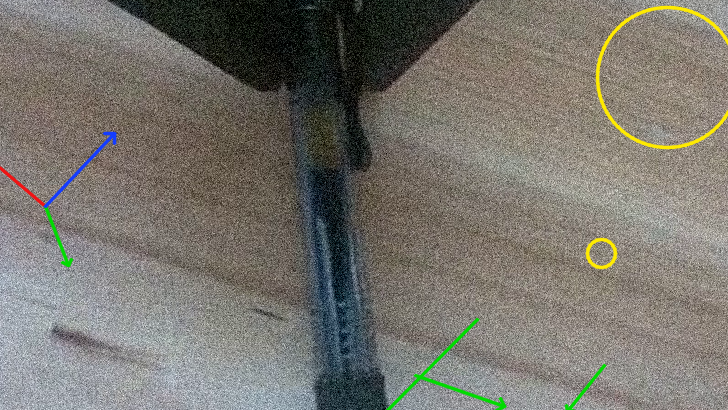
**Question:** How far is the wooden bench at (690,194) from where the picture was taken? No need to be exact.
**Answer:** approximately 103 millimetres

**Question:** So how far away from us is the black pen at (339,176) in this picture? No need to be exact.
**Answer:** approximately 90 millimetres

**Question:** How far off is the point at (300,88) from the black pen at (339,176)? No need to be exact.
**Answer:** approximately 15 millimetres

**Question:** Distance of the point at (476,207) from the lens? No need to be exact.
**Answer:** approximately 97 millimetres

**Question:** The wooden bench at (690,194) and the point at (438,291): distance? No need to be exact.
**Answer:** approximately 50 millimetres

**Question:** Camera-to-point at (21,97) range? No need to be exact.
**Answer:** approximately 96 millimetres

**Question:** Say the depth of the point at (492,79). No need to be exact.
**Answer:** approximately 103 millimetres

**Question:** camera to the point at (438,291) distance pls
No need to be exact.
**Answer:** approximately 94 millimetres

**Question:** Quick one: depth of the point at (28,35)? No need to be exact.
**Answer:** approximately 98 millimetres

